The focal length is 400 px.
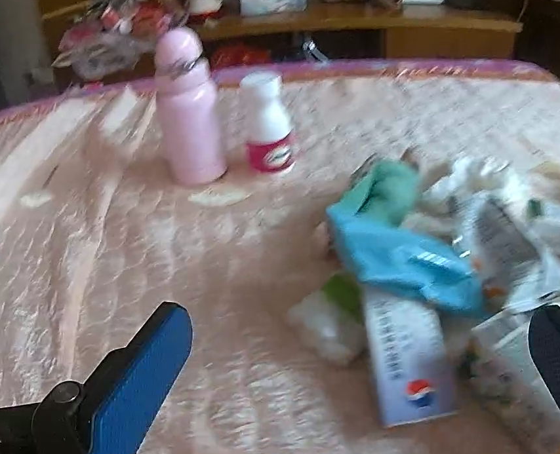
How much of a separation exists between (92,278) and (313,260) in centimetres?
20.5

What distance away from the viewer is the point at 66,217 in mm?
424

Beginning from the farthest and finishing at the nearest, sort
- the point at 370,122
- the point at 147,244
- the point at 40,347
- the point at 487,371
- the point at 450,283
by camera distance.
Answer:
the point at 370,122 > the point at 147,244 > the point at 40,347 > the point at 450,283 > the point at 487,371

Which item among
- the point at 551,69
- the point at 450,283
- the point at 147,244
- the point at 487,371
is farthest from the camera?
the point at 551,69

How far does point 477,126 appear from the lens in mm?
482

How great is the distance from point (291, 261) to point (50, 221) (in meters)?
0.30

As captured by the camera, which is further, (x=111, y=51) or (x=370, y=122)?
(x=111, y=51)

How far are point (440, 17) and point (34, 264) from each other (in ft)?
4.77

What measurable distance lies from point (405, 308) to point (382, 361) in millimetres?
40

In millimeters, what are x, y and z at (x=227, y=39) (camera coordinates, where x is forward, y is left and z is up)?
(1398, 219, 692)

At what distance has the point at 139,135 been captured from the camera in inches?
22.04

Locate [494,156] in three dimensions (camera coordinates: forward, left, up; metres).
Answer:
(0.423, -0.250, 0.082)

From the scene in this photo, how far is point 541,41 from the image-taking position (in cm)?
126.3

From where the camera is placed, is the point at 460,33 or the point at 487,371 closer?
the point at 487,371

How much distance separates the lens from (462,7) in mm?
1355

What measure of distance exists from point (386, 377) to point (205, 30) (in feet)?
4.53

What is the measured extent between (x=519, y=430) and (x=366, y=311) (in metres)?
0.12

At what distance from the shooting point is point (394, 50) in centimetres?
131.3

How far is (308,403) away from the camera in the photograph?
0.24 m

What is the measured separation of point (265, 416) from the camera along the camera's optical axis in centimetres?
23.5

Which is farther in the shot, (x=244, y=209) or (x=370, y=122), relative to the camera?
(x=370, y=122)

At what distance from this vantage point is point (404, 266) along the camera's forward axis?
230 mm

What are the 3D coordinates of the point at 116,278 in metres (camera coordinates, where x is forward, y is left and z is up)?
(0.344, 0.149, -0.047)
